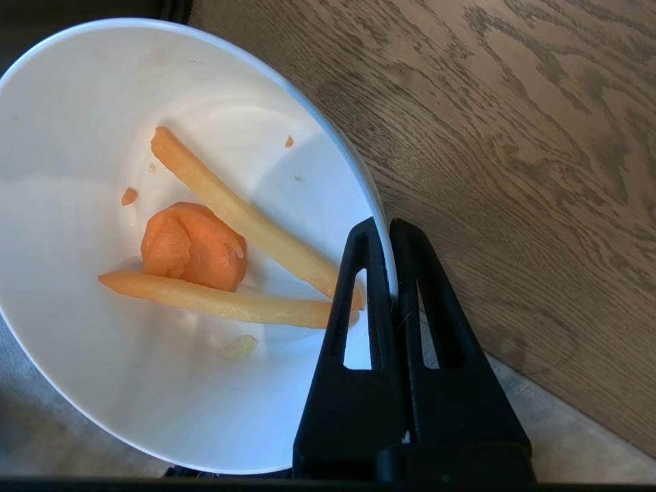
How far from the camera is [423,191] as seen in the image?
0.50m

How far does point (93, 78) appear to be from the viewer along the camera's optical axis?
0.387 ft

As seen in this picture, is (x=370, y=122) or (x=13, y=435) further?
(x=13, y=435)

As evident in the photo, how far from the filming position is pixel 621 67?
0.40m

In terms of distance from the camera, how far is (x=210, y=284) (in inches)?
6.08

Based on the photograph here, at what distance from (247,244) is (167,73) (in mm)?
58

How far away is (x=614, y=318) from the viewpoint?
555mm

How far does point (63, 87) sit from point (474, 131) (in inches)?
16.30

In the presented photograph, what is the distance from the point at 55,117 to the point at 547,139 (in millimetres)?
451

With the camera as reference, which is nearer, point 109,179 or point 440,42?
point 109,179

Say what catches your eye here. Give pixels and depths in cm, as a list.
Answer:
- scraps (199, 249): 15.2 cm
- dish (70, 171): 13.8 cm

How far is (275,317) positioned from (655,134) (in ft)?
1.54

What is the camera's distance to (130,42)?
10.7 centimetres

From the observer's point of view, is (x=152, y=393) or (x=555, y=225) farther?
(x=555, y=225)

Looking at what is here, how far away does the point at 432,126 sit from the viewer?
460 millimetres

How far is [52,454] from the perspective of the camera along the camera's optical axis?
950 mm

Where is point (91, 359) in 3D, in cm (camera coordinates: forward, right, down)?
(14.6, -7.6, 3.7)

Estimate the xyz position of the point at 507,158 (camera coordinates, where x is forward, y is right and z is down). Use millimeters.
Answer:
(465, 194, -95)
